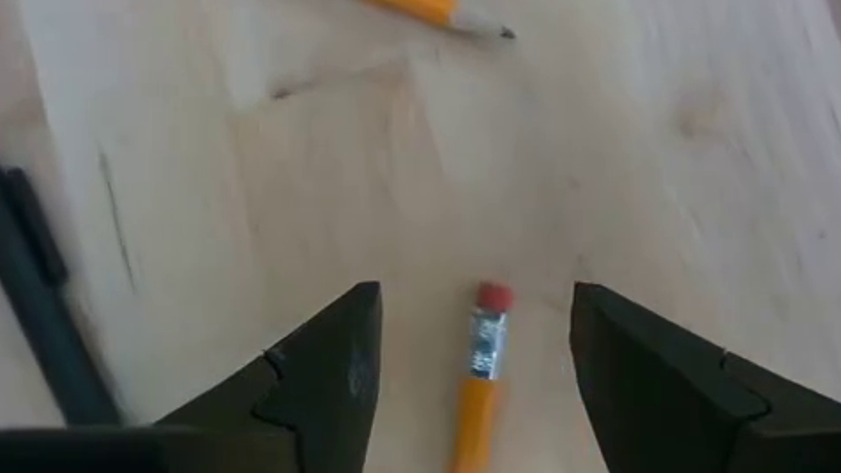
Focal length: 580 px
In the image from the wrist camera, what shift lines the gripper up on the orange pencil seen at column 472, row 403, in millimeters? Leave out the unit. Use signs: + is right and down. [-2, 24]
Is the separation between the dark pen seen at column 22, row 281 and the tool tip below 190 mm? Yep
